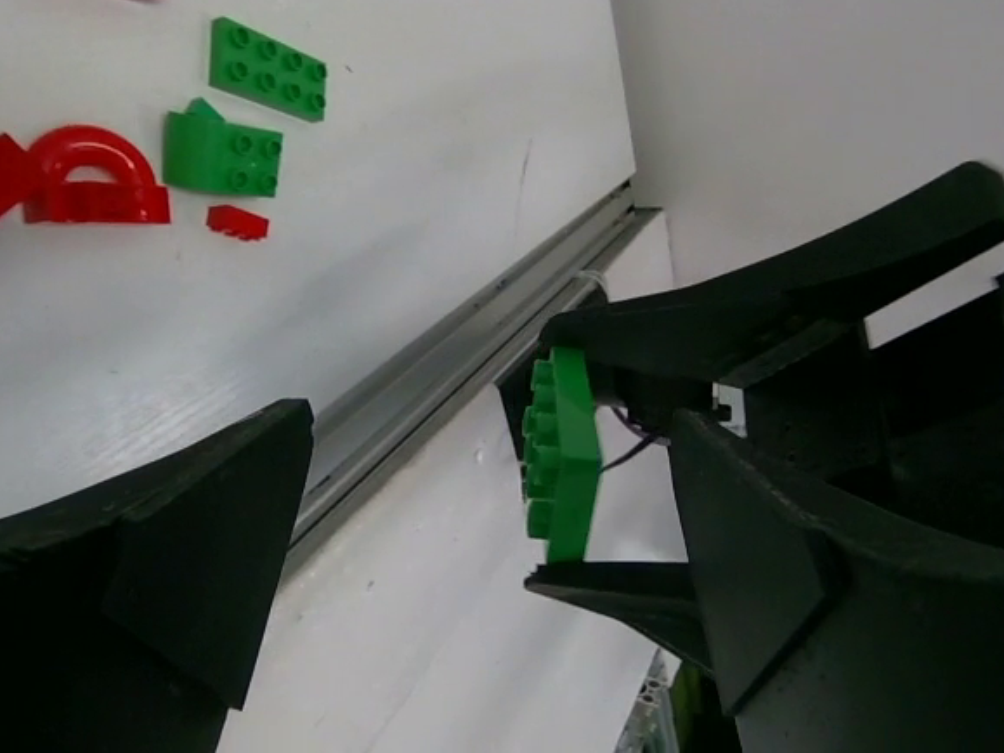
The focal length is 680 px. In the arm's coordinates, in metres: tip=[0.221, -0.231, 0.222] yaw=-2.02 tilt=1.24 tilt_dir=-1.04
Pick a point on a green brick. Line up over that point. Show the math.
Green brick: at (254, 66)
Spot straight below the gripper: (34, 388)
Error right in the picture ≈ 0.086 m
Error up in the picture ≈ 0.155 m
Picture right, in the arm's axes = (cos(yaw), sin(yaw)) = (cos(-2.02), sin(-2.02)) = (-0.434, -0.901)
Picture up, in the arm's axes = (-sin(yaw), cos(yaw)) = (0.901, -0.434)
Move = error right × picture right + error up × picture up = 0.086 × (-0.434, -0.901) + 0.155 × (0.901, -0.434) = (0.102, -0.145) m
New position = tip + move = (0.221, -0.231) + (0.102, -0.145) = (0.323, -0.376) m
Length of the move = √(0.102² + (-0.145)²) = 0.177 m
Lined up before the move (within 0.02 m)? 0.177 ≥ 0.02, so no
